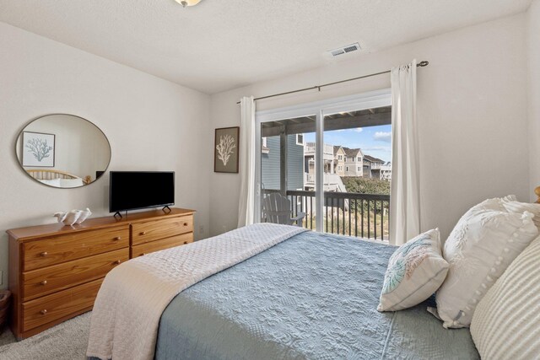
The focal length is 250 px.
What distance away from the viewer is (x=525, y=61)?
6.86 ft

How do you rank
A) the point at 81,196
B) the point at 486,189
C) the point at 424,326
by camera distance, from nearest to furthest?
the point at 424,326, the point at 486,189, the point at 81,196

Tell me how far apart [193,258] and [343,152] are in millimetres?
2303

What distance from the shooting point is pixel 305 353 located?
78 cm

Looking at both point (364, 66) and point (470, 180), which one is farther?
point (364, 66)

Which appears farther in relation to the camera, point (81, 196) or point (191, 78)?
point (191, 78)

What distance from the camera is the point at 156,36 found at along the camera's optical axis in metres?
2.41

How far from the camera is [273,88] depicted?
11.5 ft

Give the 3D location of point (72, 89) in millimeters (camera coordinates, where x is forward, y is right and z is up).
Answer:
(2621, -2092, 955)

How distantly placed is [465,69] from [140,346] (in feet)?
10.5

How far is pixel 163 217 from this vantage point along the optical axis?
9.42 feet

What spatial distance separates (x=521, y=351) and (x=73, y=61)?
3753 millimetres

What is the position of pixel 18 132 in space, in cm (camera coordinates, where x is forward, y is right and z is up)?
(229, -233, 44)

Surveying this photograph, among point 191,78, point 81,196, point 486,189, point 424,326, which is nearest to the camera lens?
point 424,326

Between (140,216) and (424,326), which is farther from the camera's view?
(140,216)

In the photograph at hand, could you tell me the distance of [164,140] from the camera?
11.6ft

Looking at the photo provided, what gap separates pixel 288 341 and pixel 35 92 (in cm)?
311

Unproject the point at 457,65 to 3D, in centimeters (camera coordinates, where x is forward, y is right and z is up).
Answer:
(234, 178, 108)

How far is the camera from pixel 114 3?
196 cm

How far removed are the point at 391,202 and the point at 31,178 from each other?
353 cm

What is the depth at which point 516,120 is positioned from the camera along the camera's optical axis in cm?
212

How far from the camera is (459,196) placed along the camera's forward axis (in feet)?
7.65

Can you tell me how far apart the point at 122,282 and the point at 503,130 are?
3096mm
